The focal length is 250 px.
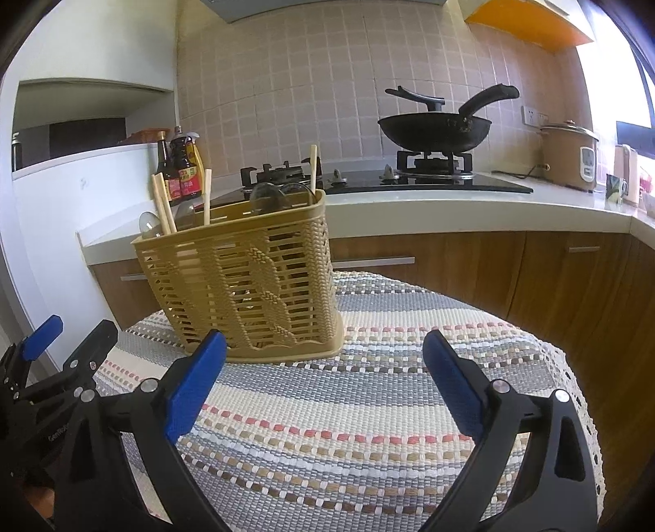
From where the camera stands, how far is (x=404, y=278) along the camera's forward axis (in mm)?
392

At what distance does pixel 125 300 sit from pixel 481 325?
0.717 metres

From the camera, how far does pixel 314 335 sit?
22.2 centimetres

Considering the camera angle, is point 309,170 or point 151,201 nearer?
point 309,170

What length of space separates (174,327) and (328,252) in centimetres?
18.8

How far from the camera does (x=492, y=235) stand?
348 millimetres

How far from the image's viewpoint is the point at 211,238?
176 mm

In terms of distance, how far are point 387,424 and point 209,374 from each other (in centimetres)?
13.7

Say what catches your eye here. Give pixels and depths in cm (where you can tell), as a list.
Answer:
- black wok (434, 127): 45.3 cm
- rice cooker (569, 156)

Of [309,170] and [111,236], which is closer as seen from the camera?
[111,236]

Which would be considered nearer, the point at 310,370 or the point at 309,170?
the point at 310,370

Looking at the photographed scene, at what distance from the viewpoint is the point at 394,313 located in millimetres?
275

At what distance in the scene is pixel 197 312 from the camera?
8.42 inches

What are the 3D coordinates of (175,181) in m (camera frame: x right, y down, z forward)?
(-0.507, -0.284, 0.700)

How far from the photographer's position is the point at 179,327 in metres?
0.232

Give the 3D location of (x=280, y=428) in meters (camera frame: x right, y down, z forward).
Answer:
(-0.036, 0.127, 0.167)

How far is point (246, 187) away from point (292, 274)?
0.530 m

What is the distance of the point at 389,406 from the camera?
173 millimetres
